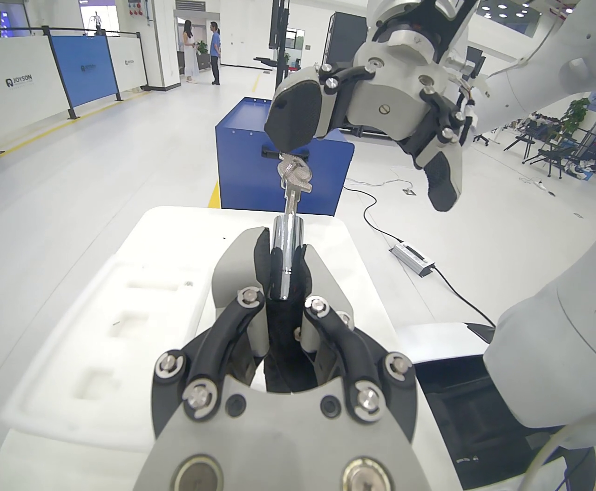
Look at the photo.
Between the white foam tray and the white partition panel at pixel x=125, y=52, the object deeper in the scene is the white partition panel.
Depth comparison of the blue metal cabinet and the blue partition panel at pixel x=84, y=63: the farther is the blue partition panel.
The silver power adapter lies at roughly 147.3 cm from the camera.
